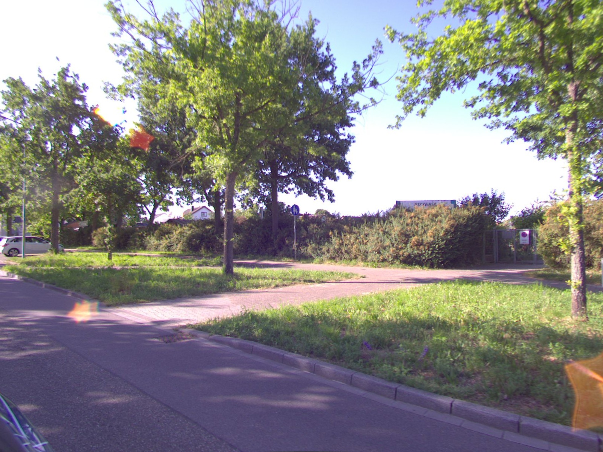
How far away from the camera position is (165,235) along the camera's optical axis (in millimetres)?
31031

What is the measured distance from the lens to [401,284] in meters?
11.1

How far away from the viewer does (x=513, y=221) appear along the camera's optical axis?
24674mm

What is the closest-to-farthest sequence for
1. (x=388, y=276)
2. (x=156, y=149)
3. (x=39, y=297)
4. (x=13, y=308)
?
(x=13, y=308) → (x=39, y=297) → (x=388, y=276) → (x=156, y=149)

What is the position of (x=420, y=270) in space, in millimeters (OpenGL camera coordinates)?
(4798, -1756, -15096)

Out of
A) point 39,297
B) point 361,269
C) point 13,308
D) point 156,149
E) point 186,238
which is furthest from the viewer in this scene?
point 186,238

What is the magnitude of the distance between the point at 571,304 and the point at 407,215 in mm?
10405

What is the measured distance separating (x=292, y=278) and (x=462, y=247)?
8.19 m

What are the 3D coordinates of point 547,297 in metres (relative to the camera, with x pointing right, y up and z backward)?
(5.28, -1.49, -7.98)

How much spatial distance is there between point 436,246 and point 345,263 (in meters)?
4.18

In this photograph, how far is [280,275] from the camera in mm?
12885

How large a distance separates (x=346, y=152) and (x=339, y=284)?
12.6 metres

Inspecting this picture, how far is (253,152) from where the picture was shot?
13730mm

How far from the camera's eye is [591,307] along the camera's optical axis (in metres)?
7.00

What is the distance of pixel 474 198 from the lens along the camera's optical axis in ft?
64.1

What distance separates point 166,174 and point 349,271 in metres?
17.9

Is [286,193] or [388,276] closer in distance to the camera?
[388,276]

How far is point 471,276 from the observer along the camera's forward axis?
43.3ft

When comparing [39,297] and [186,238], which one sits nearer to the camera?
[39,297]

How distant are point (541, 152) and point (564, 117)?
26.8 feet

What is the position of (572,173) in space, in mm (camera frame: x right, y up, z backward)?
(4311, 813, -5904)

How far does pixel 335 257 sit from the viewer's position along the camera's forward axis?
60.1 ft

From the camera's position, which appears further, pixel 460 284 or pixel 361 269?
pixel 361 269
